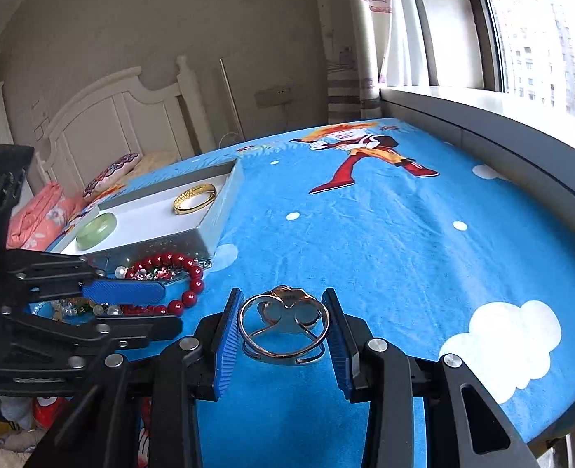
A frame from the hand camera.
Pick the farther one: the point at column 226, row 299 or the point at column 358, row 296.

point at column 226, row 299

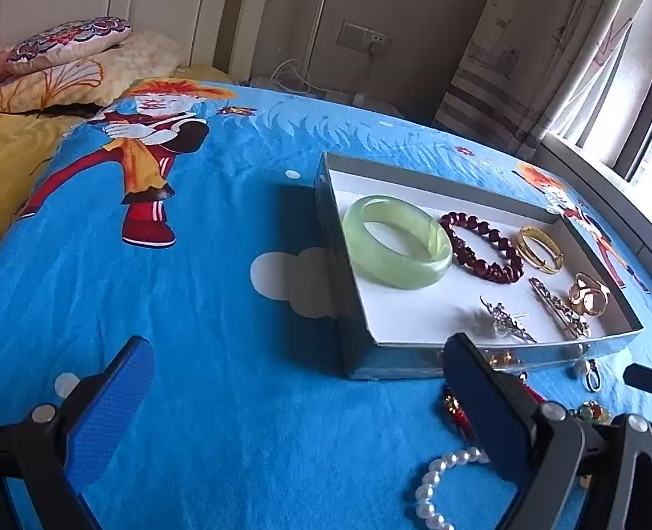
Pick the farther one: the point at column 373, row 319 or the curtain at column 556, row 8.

curtain at column 556, row 8

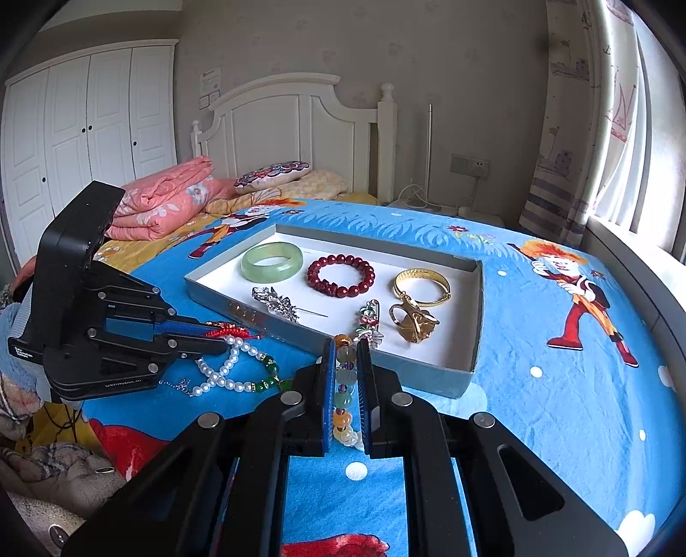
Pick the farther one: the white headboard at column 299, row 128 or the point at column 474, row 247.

white headboard at column 299, row 128

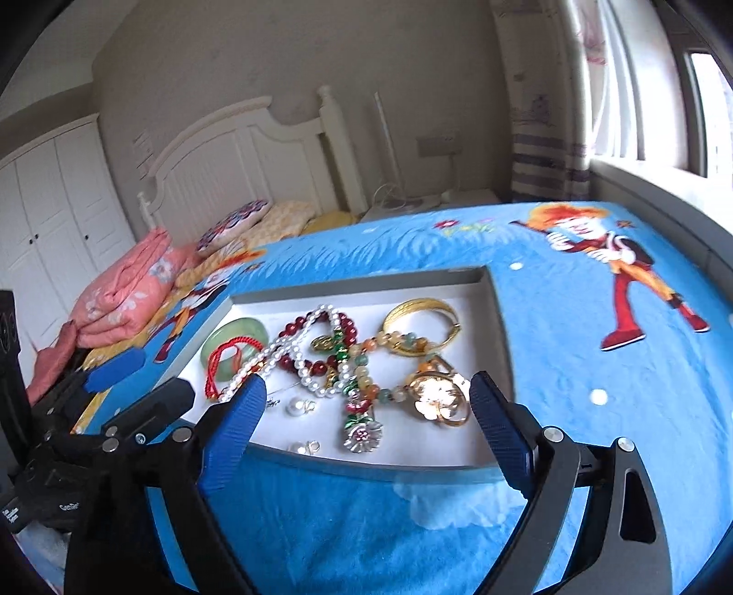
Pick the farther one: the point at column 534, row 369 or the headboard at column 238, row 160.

headboard at column 238, row 160

